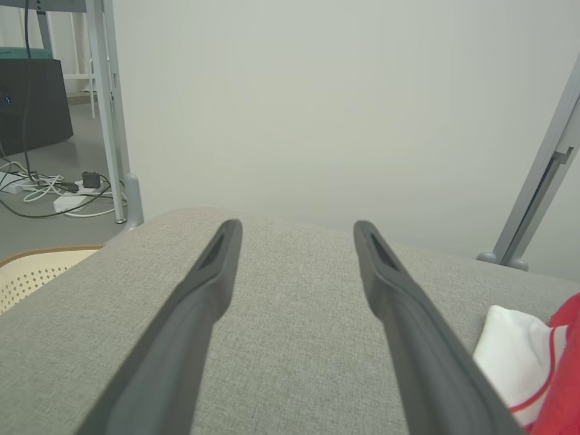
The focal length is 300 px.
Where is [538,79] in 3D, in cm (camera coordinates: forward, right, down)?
(49.2, 45.4, -25.3)

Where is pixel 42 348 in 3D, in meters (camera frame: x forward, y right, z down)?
(0.235, -0.192, 0.102)

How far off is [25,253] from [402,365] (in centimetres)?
84.9

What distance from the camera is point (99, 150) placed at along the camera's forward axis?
1.70 metres

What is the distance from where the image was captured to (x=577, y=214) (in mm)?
559

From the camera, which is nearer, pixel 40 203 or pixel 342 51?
pixel 342 51

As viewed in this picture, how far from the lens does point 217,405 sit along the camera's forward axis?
0.20 meters

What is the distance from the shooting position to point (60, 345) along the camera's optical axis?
0.24 metres

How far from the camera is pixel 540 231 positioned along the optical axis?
1.960 feet

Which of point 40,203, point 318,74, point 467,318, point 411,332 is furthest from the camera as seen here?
point 40,203

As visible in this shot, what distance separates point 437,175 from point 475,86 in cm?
18.5

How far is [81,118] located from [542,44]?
9.229 ft

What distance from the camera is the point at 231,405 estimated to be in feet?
0.66

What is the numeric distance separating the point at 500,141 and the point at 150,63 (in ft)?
2.61

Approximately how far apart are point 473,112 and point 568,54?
17.5 centimetres

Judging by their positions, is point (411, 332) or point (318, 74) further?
point (318, 74)

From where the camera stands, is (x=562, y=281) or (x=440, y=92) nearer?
(x=562, y=281)

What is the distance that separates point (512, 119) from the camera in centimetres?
53.1

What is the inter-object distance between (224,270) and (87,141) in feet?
7.11

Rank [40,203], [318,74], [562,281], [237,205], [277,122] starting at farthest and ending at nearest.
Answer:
[40,203] > [237,205] > [277,122] > [318,74] > [562,281]

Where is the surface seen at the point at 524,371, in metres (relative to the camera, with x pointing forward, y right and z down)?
(0.227, 0.193, 0.128)

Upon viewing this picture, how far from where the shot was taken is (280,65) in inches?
24.35

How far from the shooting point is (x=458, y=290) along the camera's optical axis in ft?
1.05
